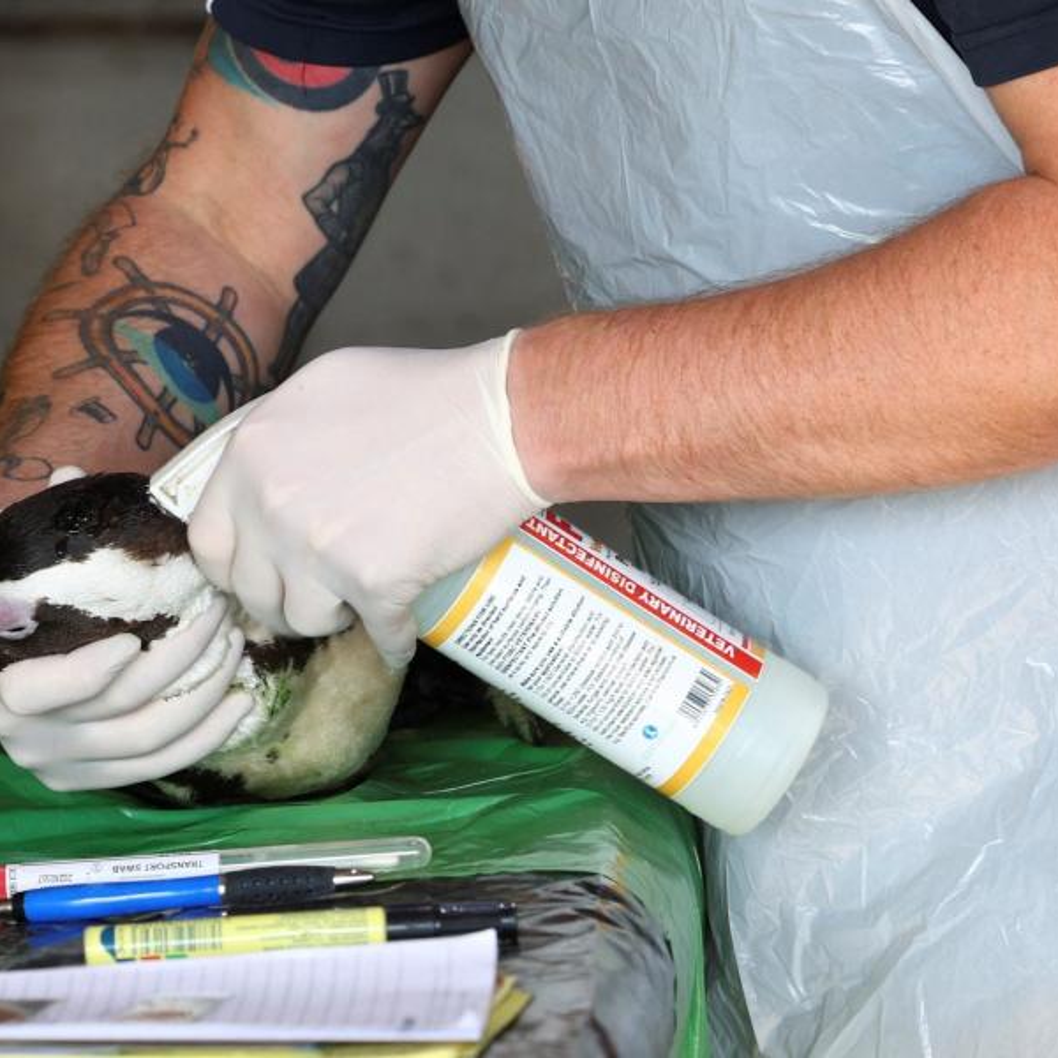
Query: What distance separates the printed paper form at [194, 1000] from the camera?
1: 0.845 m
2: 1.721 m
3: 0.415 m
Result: 1
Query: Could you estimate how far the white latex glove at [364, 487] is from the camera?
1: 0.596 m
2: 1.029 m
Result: 2
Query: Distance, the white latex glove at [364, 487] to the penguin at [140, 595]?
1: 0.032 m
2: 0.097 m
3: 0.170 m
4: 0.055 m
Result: 2
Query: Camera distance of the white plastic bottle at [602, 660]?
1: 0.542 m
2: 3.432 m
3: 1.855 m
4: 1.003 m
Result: 4
